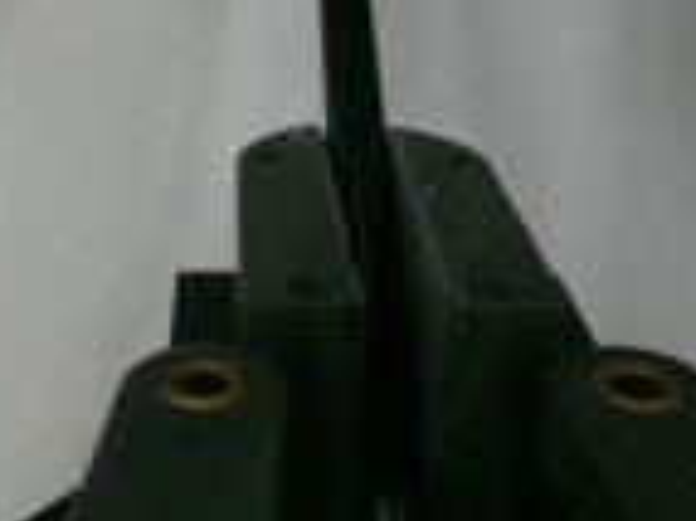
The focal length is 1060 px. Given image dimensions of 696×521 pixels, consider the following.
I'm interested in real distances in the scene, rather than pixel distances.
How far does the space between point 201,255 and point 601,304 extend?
64 mm

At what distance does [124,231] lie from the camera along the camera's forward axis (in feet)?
0.59

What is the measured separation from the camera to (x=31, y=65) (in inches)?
7.99

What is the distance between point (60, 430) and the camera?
0.16 m

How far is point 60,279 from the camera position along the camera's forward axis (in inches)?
6.91

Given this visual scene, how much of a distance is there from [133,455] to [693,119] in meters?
0.15

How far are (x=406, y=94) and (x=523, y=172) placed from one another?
27 mm

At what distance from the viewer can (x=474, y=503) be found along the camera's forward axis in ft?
0.26

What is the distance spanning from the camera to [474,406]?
0.08 metres

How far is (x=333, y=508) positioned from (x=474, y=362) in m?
0.01

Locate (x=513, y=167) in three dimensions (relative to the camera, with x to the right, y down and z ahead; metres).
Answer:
(0.028, -0.016, 0.184)

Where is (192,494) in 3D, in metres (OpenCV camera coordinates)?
(-0.009, 0.013, 0.061)

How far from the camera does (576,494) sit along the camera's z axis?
0.07 metres

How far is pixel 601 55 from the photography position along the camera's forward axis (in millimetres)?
197

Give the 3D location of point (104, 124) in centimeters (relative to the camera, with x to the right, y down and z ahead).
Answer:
(-4.6, -2.6, 19.3)

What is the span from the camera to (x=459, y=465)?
0.256 feet
